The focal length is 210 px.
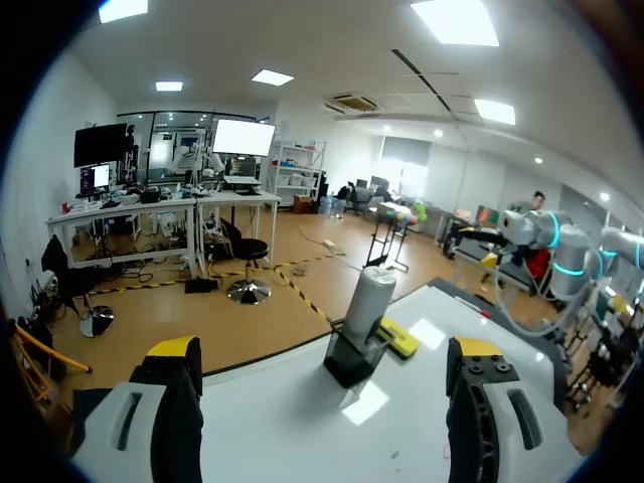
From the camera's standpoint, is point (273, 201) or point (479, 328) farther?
point (273, 201)

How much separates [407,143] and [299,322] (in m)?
4.872

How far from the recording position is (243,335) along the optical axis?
1292 millimetres

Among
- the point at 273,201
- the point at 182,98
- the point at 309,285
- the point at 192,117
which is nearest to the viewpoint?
the point at 273,201

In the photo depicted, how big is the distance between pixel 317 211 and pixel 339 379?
185.53 inches

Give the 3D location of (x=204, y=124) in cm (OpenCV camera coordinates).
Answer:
(-302.9, -308.9, 396.2)

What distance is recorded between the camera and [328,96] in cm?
334.0

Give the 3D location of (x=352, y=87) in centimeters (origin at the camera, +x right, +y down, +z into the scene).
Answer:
(41.7, -266.2, 274.2)

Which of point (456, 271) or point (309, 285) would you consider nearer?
point (456, 271)

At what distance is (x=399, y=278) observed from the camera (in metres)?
2.542

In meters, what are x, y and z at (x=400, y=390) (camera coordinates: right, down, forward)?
(0.130, 0.250, 0.298)

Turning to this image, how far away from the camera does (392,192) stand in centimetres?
495.0

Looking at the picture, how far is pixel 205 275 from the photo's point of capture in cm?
174.3

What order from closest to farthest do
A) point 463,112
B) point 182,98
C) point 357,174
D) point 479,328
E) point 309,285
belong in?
point 479,328 < point 309,285 < point 463,112 < point 182,98 < point 357,174

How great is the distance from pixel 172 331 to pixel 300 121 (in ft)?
15.559

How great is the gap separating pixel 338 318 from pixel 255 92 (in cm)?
440.2

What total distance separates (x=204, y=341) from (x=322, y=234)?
262.0 centimetres

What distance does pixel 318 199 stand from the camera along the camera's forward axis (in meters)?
4.986

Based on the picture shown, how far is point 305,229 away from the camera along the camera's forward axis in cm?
361.0

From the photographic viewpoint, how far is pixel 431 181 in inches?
170.37

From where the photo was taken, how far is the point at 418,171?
448.9 cm

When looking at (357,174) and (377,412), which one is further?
(357,174)

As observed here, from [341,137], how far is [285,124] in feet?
5.147
